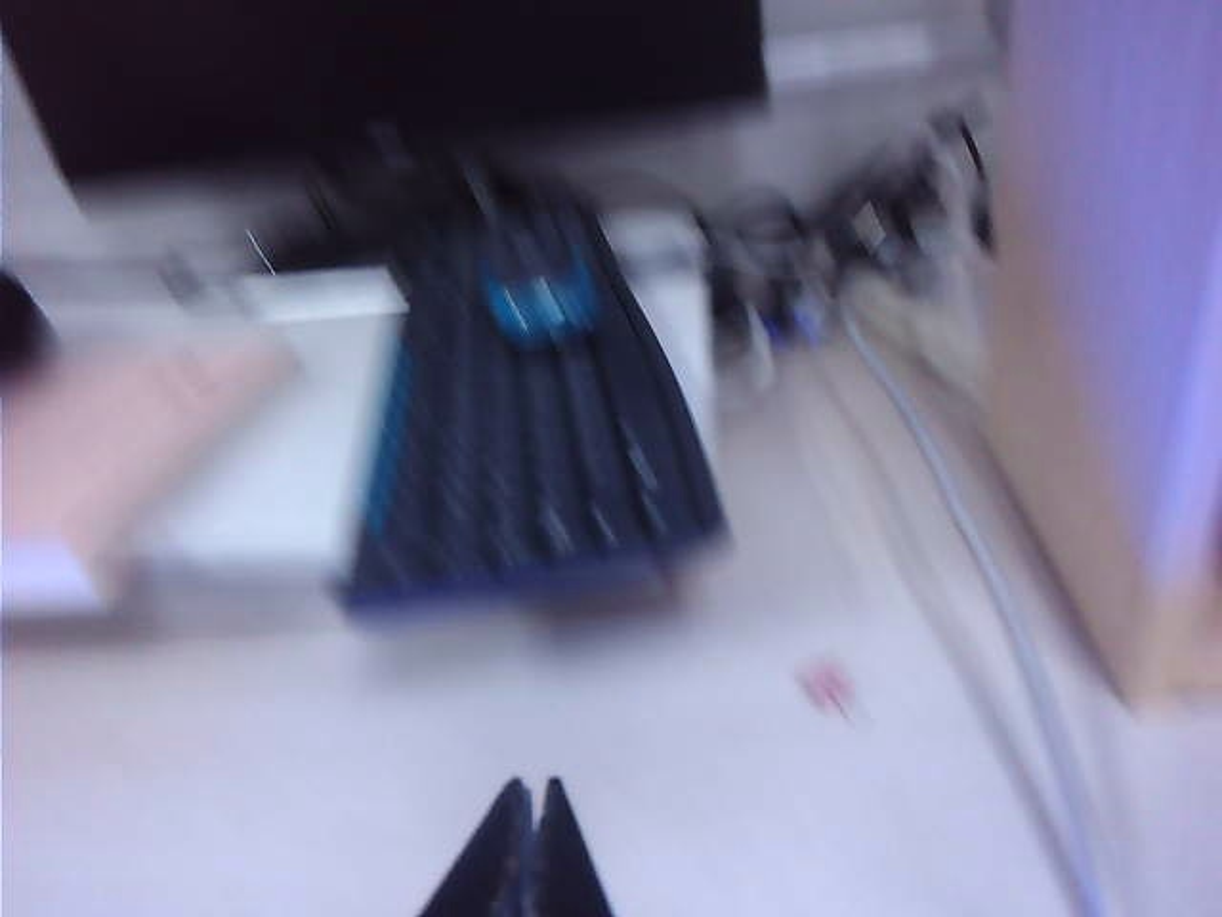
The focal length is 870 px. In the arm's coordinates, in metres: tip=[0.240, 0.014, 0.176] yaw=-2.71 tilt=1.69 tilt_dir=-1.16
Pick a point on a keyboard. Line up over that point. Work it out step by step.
Keyboard: pixel (537, 440)
Spot straight below the gripper: below the image
Error right in the image: about -0.044 m
Error up in the image: about 0.271 m
Image right, in the arm's axes = (cos(yaw), sin(yaw)) = (cos(-2.71), sin(-2.71)) = (-0.908, -0.418)
Image up, in the arm's axes = (-sin(yaw), cos(yaw)) = (0.418, -0.908)
Move = error right * image right + error up * image up = -0.044 * (-0.908, -0.418) + 0.271 * (0.418, -0.908) = (0.153, -0.228) m
New position = tip + move = (0.240, 0.014) + (0.153, -0.228) = (0.393, -0.214) m
Distance to move = sqrt(0.153^2 + (-0.228)^2) = 0.275 m
Lined up to begin with (within 0.02 m)? 0.275 >= 0.02, so no
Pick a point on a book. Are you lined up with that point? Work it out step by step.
Book: pixel (115, 449)
Spot straight below the gripper: below the image
Error right in the image: about -0.269 m
Error up in the image: about 0.330 m
Image right, in the arm's axes = (cos(yaw), sin(yaw)) = (cos(-2.71), sin(-2.71)) = (-0.908, -0.418)
Image up, in the arm's axes = (-sin(yaw), cos(yaw)) = (0.418, -0.908)
Move = error right * image right + error up * image up = -0.269 * (-0.908, -0.418) + 0.330 * (0.418, -0.908) = (0.382, -0.187) m
New position = tip + move = (0.240, 0.014) + (0.382, -0.187) = (0.622, -0.173) m
Distance to move = sqrt(0.382^2 + (-0.187)^2) = 0.425 m
Lined up (within 0.02 m)? 0.425 >= 0.02, so no
